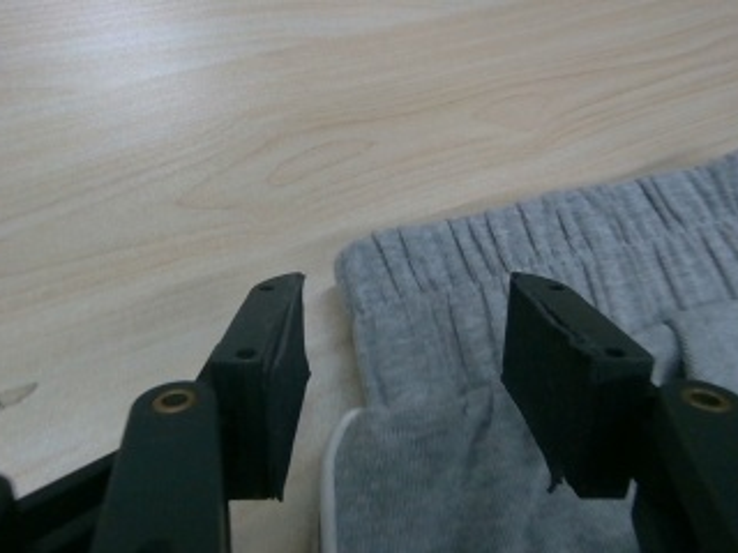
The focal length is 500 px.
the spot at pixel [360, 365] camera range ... 5 inches.
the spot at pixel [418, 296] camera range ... 5 inches.
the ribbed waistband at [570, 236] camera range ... 6 inches.
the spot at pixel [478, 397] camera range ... 4 inches.
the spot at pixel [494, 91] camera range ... 7 inches.
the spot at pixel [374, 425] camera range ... 4 inches.
